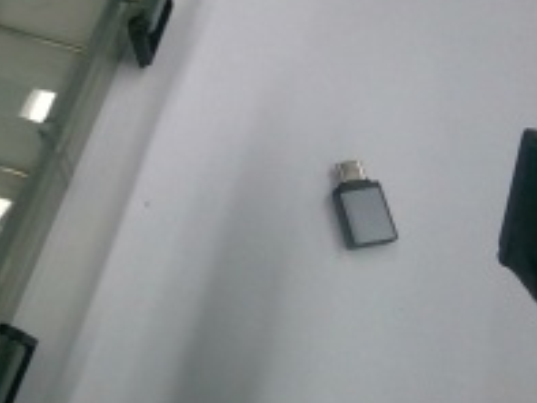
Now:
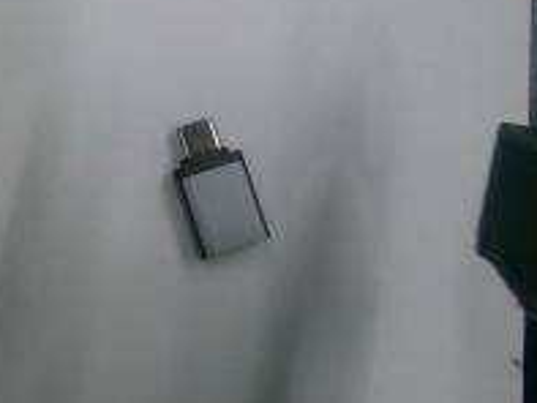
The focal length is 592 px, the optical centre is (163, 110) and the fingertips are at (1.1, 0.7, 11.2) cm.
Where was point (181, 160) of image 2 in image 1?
[339, 184]
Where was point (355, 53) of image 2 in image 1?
[456, 132]
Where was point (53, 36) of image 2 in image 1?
[258, 103]
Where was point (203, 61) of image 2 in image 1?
[354, 126]
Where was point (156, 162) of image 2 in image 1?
[322, 184]
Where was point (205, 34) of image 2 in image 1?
[356, 110]
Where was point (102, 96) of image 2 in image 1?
[288, 141]
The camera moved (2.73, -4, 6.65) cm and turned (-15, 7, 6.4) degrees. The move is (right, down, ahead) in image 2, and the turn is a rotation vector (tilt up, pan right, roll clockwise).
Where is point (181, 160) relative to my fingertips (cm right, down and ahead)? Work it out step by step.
Match in image 1: (339, 184)
Lens distortion: small
Without the rotation = (339, 184) rotated by (15, -7, -6.4) degrees = (262, 13)
Parallax in y = 13 - 160 = -147 px
Pixels from centre = 13 - 110 = -97 px
Depth = (focal length * move down - pixels from centre * move ahead) / parallax = (592 * (-4) - (-97) * 6.65) / (-147) = (-2368 - (-645.05)) / (-147) = -1722.95 / (-147) = 11.7 cm
Right of the camera = (x - centre x) * depth / focal length = (181 - 163) * 11.7 / 592 = 0.4 cm
Down from the camera = (y - centre y) * depth / focal length = (160 - 110) * 11.7 / 592 = 1.0 cm
From the fingertips = (right, down, depth) - fingertips = (0.4, 1.0, 11.7) - (1.1, 0.7, 11.2) = (-0.7, 0.3, 0.5) cm
Between the fingers? yes
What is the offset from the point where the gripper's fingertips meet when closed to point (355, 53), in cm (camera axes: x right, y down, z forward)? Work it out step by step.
Match in image 1: (456, 132)
Lens distortion: small
Without the rotation = (456, 132) rotated by (15, -7, -6.4) degrees = (370, -51)
Parallax in y = -51 - 53 = -104 px
Pixels from centre = -51 - 110 = -161 px
Depth = (focal length * move down - pixels from centre * move ahead) / parallax = (592 * (-4) - (-161) * 6.65) / (-104) = (-2368 - (-1070.65)) / (-104) = -1297.35 / (-104) = 12.5 cm
Right of the camera = (x - centre x) * depth / focal length = (355 - 163) * 12.5 / 592 = 4.1 cm
Down from the camera = (y - centre y) * depth / focal length = (53 - 110) * 12.5 / 592 = -1.2 cm
From the fingertips = (right, down, depth) - fingertips = (4.1, -1.2, 12.5) - (1.1, 0.7, 11.2) = (3.0, -1.9, 1.3) cm
Between the fingers? no
